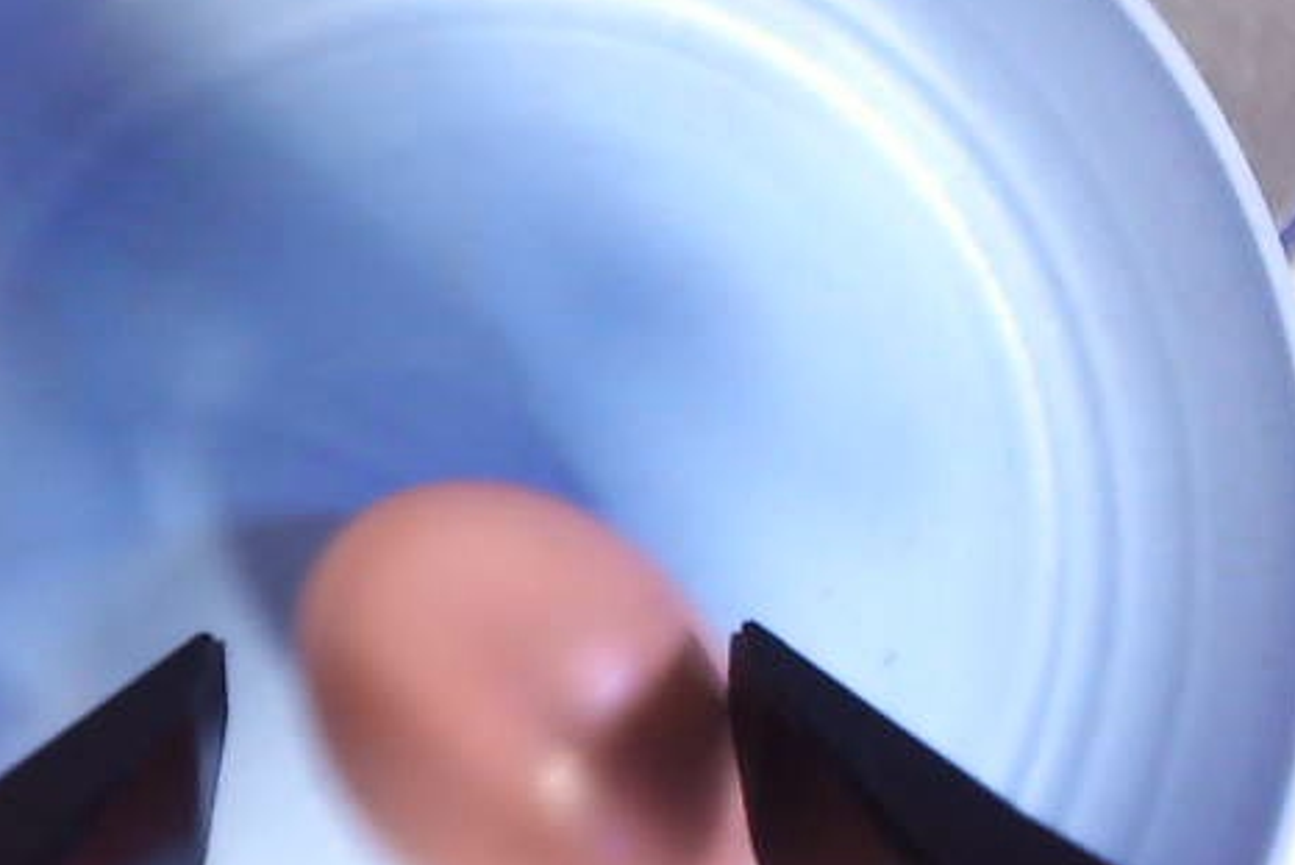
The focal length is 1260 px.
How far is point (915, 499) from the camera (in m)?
0.189
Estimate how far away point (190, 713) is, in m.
0.108
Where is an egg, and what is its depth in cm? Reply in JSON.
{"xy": [532, 721], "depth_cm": 12.0}
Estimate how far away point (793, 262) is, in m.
0.189
